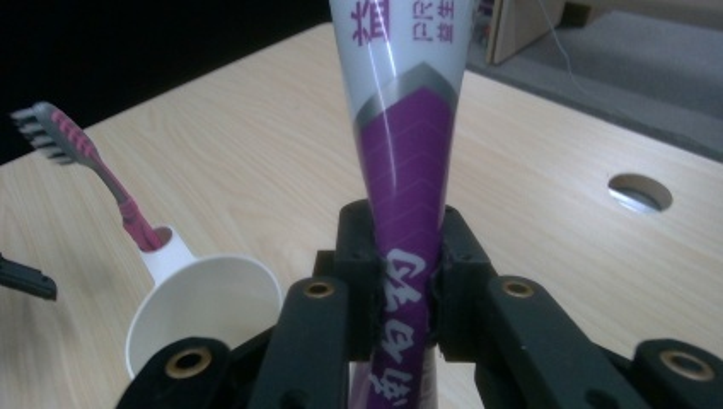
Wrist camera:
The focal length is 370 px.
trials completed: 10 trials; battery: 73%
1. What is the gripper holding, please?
A purple and white tube
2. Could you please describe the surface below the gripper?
It is a light wood-grain tabletop with a round hole in it.
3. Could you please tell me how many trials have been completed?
10 trials have been completed.
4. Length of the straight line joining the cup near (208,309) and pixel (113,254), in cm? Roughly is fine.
18 cm
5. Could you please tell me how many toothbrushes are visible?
There is one toothbrush visible.
